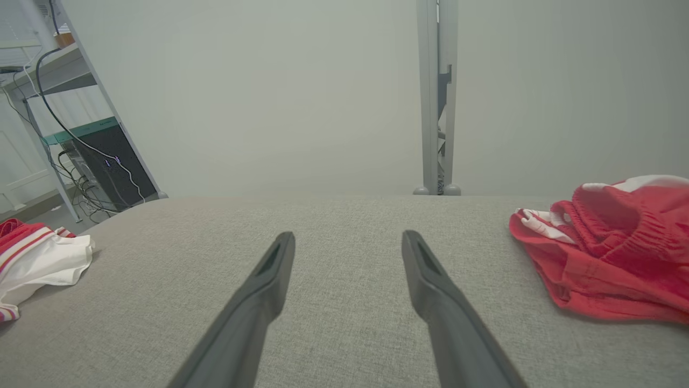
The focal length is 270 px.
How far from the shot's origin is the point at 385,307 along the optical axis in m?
0.203

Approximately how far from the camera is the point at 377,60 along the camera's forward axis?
0.555m

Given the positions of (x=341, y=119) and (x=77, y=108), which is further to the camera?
(x=77, y=108)

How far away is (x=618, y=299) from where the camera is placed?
160 mm

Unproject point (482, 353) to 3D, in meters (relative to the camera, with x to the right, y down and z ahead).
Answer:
(0.032, 0.037, 0.061)

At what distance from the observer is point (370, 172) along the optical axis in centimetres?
68.2

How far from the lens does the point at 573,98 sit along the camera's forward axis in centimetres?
48.4

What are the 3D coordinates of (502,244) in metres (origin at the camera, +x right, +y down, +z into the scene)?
(0.148, 0.050, 0.248)

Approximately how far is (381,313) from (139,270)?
0.960 ft

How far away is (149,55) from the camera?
0.720m

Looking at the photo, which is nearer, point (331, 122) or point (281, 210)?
point (281, 210)

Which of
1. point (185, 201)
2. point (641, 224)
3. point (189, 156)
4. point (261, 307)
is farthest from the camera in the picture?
point (189, 156)

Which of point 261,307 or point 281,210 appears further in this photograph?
point 281,210

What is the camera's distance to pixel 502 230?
26.8 cm

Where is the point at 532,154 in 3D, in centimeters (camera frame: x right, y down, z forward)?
(39.2, -7.8, 55.3)

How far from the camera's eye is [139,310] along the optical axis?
0.247 metres

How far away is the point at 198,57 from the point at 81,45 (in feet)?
1.512

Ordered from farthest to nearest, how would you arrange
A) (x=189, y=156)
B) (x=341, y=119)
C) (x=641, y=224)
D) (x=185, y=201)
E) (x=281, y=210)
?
(x=189, y=156), (x=341, y=119), (x=185, y=201), (x=281, y=210), (x=641, y=224)

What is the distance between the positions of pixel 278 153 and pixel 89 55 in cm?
68.5

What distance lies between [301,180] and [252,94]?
0.258 metres

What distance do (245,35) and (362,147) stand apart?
37.6 centimetres

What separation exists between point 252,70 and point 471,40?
19.18 inches

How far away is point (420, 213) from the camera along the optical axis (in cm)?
32.6
